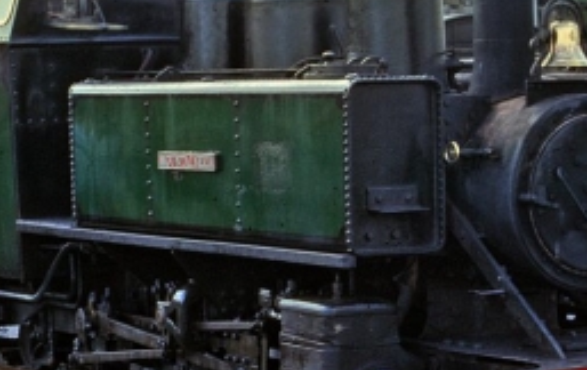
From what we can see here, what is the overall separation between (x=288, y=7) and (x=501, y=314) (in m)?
1.89

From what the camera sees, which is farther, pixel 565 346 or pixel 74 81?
pixel 74 81

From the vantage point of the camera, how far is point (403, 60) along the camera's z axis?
28.5 feet

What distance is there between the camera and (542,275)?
26.7 feet

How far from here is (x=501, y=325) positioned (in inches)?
331

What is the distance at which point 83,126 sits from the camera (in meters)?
10.1

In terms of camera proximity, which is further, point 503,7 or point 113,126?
point 113,126

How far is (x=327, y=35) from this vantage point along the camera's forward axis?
30.0 ft

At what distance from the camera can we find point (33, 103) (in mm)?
10383

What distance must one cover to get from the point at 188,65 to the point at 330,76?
1724mm

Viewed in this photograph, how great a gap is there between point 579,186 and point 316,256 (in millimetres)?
1191

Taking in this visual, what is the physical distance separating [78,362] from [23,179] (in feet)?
3.58

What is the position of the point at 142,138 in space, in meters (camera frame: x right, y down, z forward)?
(-0.76, -0.24, 9.56)

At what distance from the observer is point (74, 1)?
10.6m

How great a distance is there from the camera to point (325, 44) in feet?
30.0

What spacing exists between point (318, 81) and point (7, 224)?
3040 mm

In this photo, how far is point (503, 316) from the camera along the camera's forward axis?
8.39m

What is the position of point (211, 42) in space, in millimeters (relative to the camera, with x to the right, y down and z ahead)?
(-422, -733, 9661)

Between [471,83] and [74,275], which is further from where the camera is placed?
[74,275]

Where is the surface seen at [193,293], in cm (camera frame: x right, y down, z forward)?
(-51, 55, 962)

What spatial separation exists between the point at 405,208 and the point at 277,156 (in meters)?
0.77
